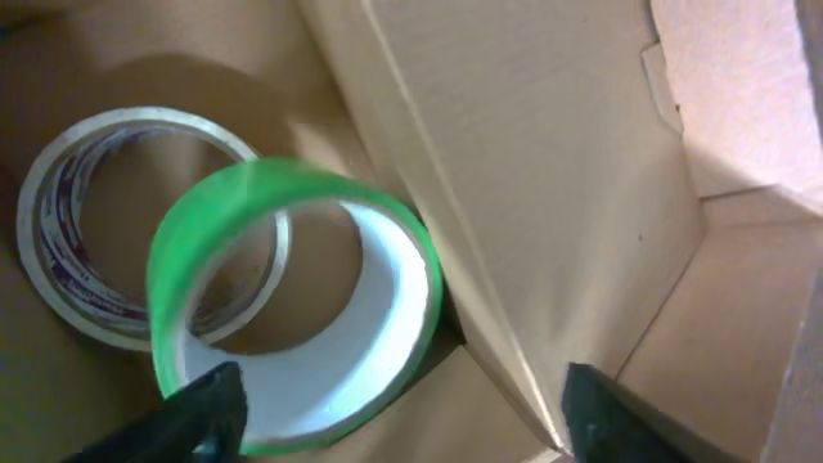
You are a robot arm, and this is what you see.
1. Turn the picture a quarter turn clockwise: would the white tape roll at pixel [98, 310] be below or above the green tape roll at pixel [322, 385]?
[A] above
[B] below
A
2. Horizontally speaking, is the white tape roll at pixel [98, 310] between the green tape roll at pixel [322, 385] and the left edge of the image?
[A] no
[B] yes
B
3. If you swept your eyes down from the top edge of the picture, which of the green tape roll at pixel [322, 385] or the white tape roll at pixel [98, 310] would you come to first?
[A] the white tape roll
[B] the green tape roll
A
